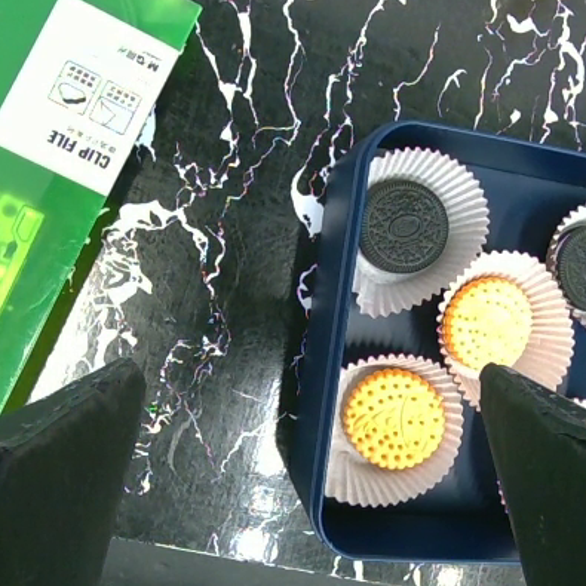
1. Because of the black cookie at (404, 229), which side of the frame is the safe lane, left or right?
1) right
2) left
2)
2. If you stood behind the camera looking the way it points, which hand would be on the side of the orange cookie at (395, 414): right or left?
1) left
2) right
2)
